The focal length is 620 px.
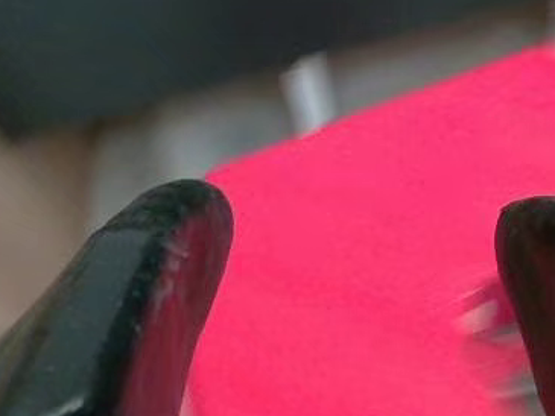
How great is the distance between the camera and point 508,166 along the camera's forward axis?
0.254 meters

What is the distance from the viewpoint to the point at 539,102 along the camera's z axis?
27.3 centimetres

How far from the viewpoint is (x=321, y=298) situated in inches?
9.18

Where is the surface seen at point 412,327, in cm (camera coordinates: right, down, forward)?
(4.9, 4.3, 21.8)

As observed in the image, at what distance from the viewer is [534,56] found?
29.2 cm

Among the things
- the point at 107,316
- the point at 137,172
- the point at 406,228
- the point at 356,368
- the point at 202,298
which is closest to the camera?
the point at 107,316

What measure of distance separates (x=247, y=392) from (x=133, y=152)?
2.497ft

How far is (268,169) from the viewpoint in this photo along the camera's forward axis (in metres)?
0.279

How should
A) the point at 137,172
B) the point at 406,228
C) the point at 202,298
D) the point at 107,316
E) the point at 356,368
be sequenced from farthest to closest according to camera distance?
1. the point at 137,172
2. the point at 406,228
3. the point at 356,368
4. the point at 202,298
5. the point at 107,316

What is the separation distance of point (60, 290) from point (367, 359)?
0.163 metres

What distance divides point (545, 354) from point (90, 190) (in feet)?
2.879

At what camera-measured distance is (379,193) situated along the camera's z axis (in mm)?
258

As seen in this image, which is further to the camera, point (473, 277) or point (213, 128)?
point (213, 128)

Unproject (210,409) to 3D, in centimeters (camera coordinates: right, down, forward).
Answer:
(-2.3, 6.9, 21.6)

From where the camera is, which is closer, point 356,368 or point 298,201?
point 356,368

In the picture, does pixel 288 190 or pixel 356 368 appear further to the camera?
pixel 288 190

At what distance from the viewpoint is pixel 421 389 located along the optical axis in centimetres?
20.3

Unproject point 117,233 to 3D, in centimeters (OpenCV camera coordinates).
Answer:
(-1.9, 0.3, 7.4)

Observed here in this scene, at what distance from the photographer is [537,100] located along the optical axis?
0.274m

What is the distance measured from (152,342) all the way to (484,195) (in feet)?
0.680

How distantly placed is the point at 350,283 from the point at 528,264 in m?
0.147

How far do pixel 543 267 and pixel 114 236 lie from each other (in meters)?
0.057

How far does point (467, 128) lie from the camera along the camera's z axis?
0.272m
